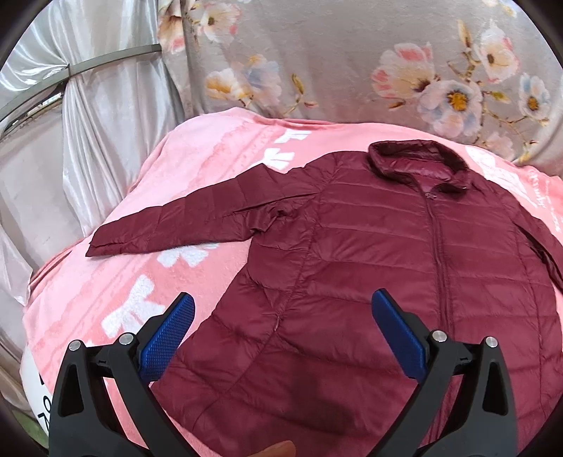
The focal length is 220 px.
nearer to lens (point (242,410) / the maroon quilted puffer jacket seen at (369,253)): point (242,410)
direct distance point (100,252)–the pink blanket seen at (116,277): 4 inches
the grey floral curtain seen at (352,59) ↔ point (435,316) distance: 23 inches
